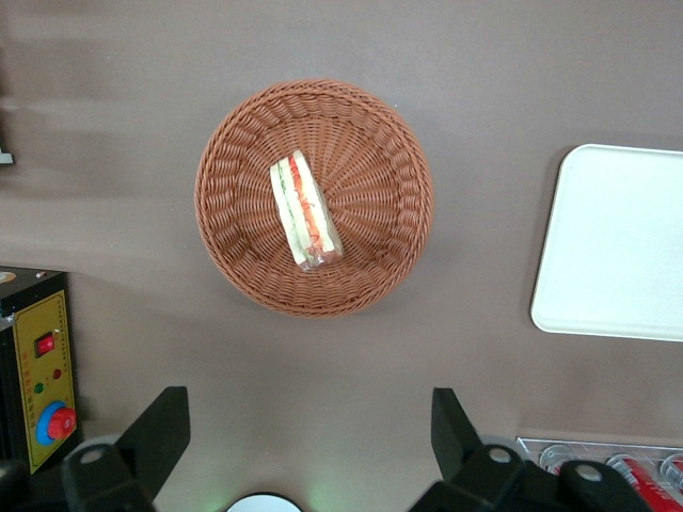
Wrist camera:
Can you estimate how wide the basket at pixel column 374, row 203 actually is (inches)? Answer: 11.5 in.
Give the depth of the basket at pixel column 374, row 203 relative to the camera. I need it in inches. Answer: 21.6 in.
